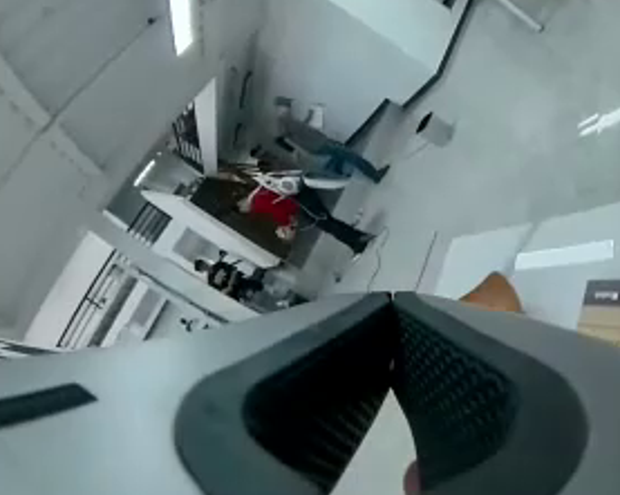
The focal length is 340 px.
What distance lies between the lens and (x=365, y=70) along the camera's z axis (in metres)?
4.442

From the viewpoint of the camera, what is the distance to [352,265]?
3581 millimetres

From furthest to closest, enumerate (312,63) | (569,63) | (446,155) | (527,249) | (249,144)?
(249,144) → (312,63) → (446,155) → (569,63) → (527,249)

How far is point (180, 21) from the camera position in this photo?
2.379m

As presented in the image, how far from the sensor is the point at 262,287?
559.2 cm

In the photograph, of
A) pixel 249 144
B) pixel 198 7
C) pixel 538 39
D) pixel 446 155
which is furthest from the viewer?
pixel 249 144

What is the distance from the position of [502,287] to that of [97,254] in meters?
4.596

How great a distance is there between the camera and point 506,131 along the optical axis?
1.843 m

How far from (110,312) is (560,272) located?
3.861m

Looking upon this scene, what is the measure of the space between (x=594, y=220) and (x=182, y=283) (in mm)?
3983

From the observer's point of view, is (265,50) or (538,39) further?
(265,50)

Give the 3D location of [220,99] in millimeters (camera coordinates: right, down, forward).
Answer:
(-1584, -2352, 5369)

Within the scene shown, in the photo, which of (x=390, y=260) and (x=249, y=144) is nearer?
(x=390, y=260)

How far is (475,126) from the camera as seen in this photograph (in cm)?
231.1

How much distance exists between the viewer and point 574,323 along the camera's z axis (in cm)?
55.7

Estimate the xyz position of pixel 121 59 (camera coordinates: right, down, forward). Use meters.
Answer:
(-1.846, -1.578, 2.759)

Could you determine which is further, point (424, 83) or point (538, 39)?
point (424, 83)

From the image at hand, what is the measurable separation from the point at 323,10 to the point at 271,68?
5.720 ft

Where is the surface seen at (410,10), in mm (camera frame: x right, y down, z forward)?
(1350, -3346, 3882)

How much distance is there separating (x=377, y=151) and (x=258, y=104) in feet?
10.169

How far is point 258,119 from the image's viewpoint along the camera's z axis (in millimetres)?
6944

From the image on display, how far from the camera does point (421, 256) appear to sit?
229.6 centimetres

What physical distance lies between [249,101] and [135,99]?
3.435 metres
